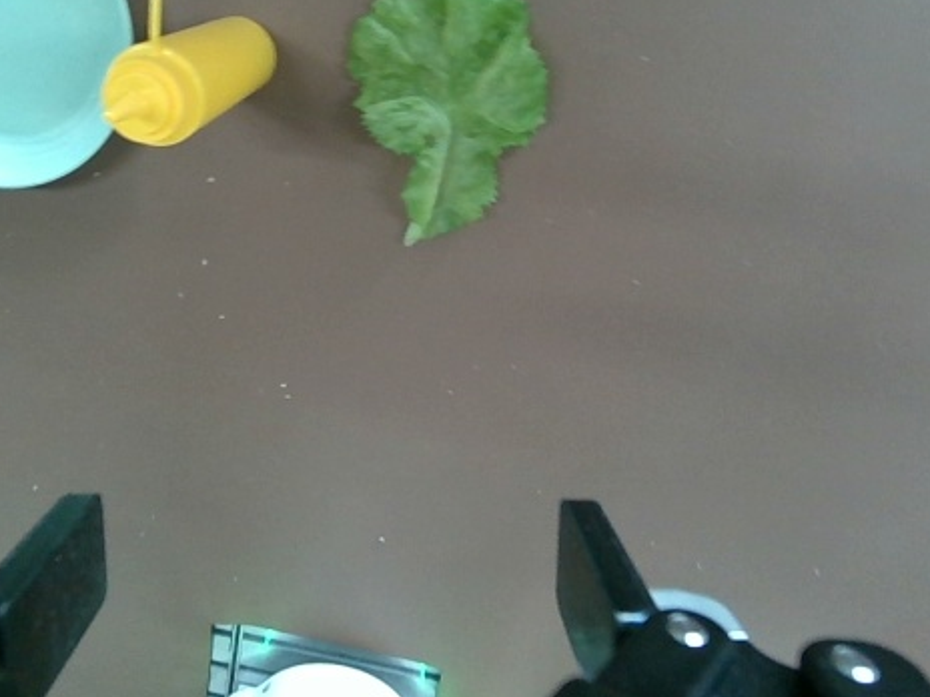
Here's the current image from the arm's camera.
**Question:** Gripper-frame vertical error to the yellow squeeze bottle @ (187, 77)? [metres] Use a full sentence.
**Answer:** In the gripper frame, the vertical correction needed to align with the yellow squeeze bottle @ (187, 77) is 0.109 metres up.

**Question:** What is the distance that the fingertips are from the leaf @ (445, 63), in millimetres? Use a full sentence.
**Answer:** The distance from the fingertips to the leaf @ (445, 63) is 341 millimetres.

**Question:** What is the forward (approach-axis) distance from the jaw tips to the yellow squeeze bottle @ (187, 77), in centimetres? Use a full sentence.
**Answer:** For the fingertips to be even with the yellow squeeze bottle @ (187, 77), the arm must advance 20.2 centimetres.

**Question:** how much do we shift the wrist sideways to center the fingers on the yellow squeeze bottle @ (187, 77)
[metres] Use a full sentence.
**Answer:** Centering the tool tip on the yellow squeeze bottle @ (187, 77) calls for a sideways translation of 0.079 metres left.

